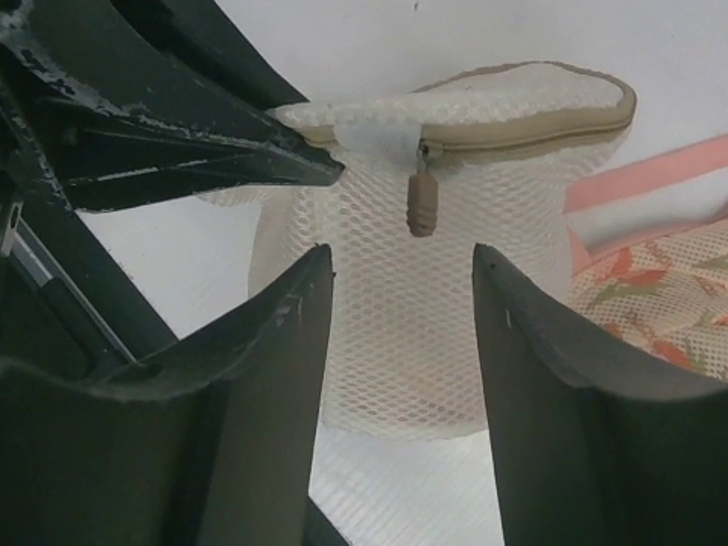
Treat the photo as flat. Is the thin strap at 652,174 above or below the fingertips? above
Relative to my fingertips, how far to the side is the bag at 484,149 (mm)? right 22 millimeters
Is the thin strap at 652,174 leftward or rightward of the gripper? right
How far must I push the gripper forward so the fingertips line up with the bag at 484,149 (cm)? 2.8 centimeters
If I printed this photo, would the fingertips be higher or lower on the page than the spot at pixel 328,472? higher
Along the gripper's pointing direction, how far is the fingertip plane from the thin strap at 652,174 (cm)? 17.9 centimeters
